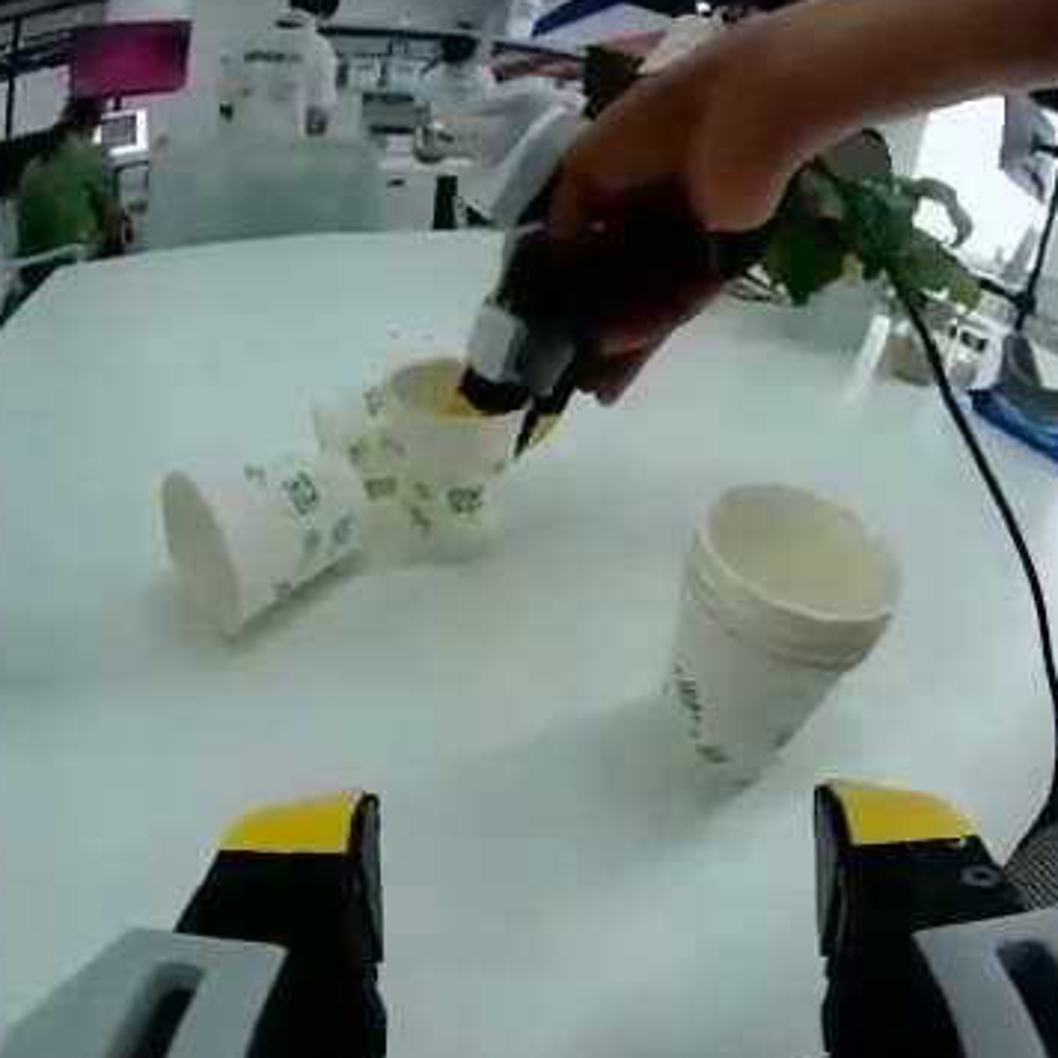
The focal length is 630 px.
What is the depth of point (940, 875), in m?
0.070
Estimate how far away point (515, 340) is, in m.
0.266
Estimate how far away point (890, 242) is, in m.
0.704
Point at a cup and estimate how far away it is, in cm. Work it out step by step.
Pixel: (792, 548)
Endpoints: (679, 704), (849, 513)
Apparent size = sqrt((849 - 679)^2 + (704 - 513)^2) = 256 px
Real size ≈ 9.4 cm
Depth = focal length * real size / apparent size = 630 * 9.4 / 256 = 23.1 cm
